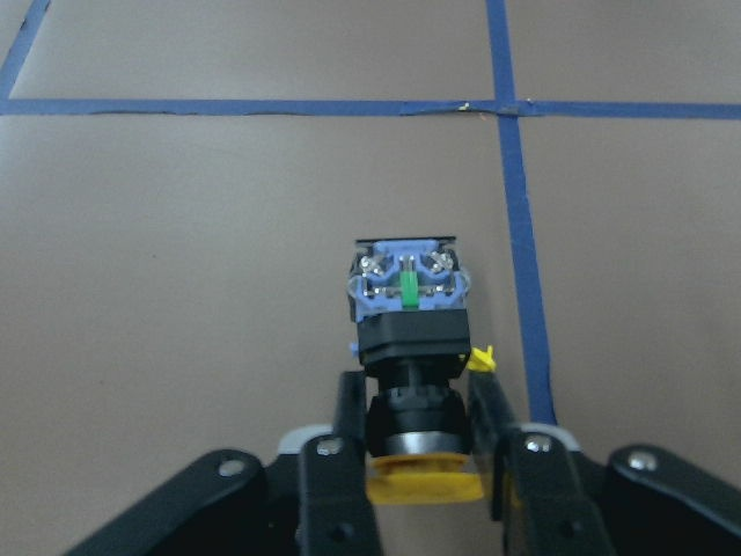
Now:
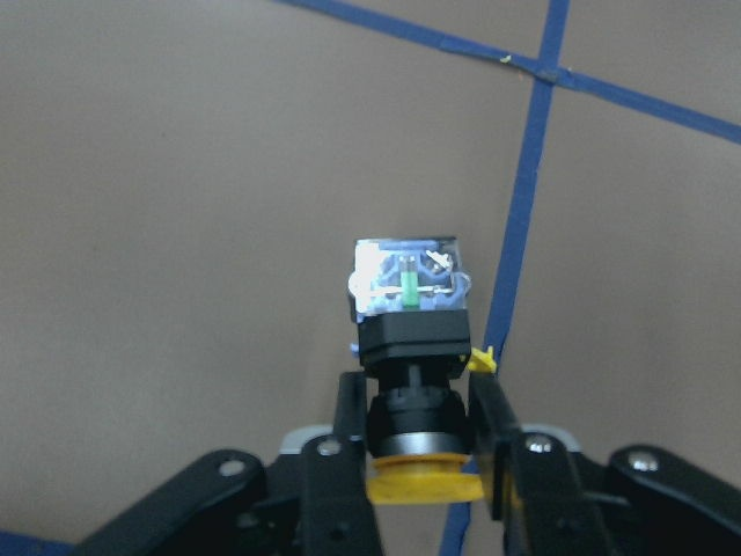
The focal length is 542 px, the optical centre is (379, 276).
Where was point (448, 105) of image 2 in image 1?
[421, 160]
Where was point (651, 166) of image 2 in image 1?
[641, 162]
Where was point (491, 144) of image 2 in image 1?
[473, 183]
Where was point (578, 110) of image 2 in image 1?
[549, 132]
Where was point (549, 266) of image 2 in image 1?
[570, 282]
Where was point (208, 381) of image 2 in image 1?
hidden
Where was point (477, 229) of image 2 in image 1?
[483, 265]
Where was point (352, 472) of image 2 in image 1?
on the gripper
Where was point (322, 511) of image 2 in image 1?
on the gripper
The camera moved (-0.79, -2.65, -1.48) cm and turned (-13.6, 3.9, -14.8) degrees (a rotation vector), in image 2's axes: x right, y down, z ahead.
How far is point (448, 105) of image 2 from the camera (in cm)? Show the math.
In image 1: (421, 160)
Lens distortion: small
Corrected for the turn = (421, 160) rotated by (13.6, -3.9, 14.8) degrees = (434, 29)
Shift in y = 29 − 105 = -76 px
Pixels from centre = 29 − 276 = -247 px
Depth = (focal length × move down − pixels from centre × move ahead) ÷ shift = (542 × (-2.65) − (-247) × (-1.48)) ÷ (-76) = (-1436.3 − 365.56) ÷ (-76) = -1801.86 ÷ (-76) = 23.7 cm
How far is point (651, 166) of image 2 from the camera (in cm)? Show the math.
In image 1: (641, 162)
Lens distortion: small
Corrected for the turn = (641, 162) rotated by (13.6, -3.9, 14.8) degrees = (650, 97)
Shift in y = 97 − 166 = -69 px
Pixels from centre = 97 − 276 = -179 px
Depth = (focal length × move down − pixels from centre × move ahead) ÷ shift = (542 × (-2.65) − (-179) × (-1.48)) ÷ (-69) = (-1436.3 − 264.92) ÷ (-69) = -1701.22 ÷ (-69) = 24.7 cm
